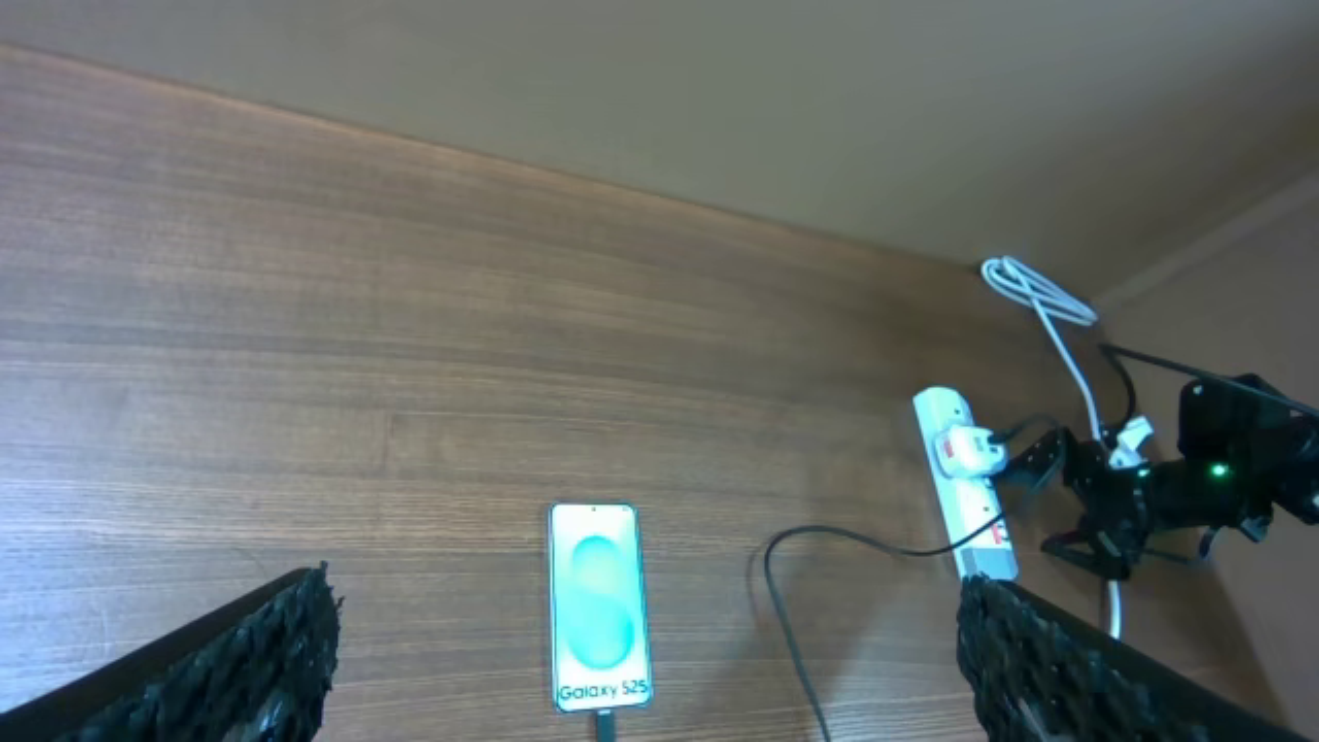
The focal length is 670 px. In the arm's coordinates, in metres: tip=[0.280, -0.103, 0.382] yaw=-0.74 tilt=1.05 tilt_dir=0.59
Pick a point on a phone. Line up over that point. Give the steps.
Phone: pixel (598, 586)
Spot straight below the gripper: (410, 732)
Offset right in the image ≈ 0.115 m
Offset up in the image ≈ 0.100 m
Image right, in the arm's axes = (cos(yaw), sin(yaw)) = (cos(-0.74), sin(-0.74)) = (0.738, -0.674)
Image up, in the arm's axes = (-sin(yaw), cos(yaw)) = (0.674, 0.738)
Move = offset right · image right + offset up · image up = 0.115 · (0.738, -0.674) + 0.100 · (0.674, 0.738) = (0.152, -0.004) m
Target = tip + move = (0.280, -0.103) + (0.152, -0.004) = (0.432, -0.107) m
Distance to move = √(0.152² + (-0.004)²) = 0.152 m
Lined up before the move (within 0.02 m)? 0.152 ≥ 0.02, so no
